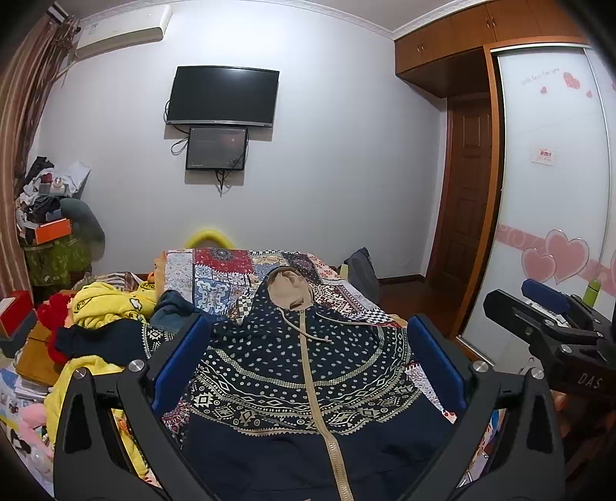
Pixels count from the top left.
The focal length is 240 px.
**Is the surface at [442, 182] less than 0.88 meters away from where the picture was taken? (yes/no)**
no

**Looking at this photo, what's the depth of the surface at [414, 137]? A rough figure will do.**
1.9 meters

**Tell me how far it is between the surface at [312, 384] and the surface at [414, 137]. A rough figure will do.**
2.2 meters

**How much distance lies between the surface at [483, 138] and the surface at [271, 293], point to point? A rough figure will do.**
2.1 meters

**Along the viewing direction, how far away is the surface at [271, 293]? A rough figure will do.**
0.7 meters

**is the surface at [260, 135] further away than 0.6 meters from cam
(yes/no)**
yes

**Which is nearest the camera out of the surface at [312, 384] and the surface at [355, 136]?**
the surface at [312, 384]

